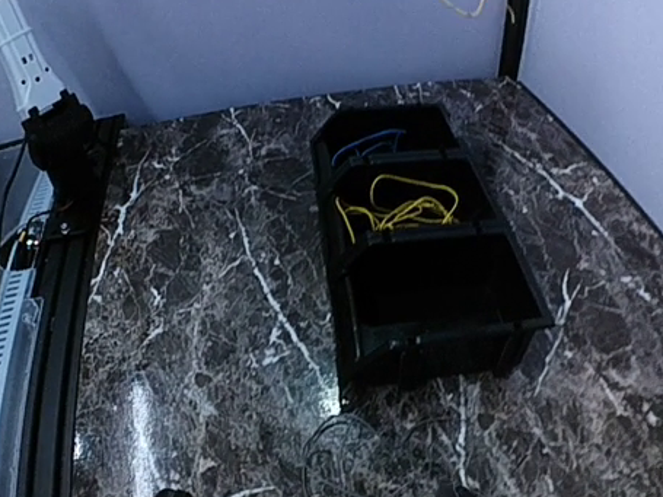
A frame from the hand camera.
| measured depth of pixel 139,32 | 70.8 centimeters |
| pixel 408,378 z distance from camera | 41.7 centimeters |
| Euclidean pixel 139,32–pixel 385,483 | 72.3 centimeters |
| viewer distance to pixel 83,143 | 57.0 centimeters |
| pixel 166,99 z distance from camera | 80.3 centimeters |
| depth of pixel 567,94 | 75.1 centimeters |
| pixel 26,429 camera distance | 39.3 centimeters |
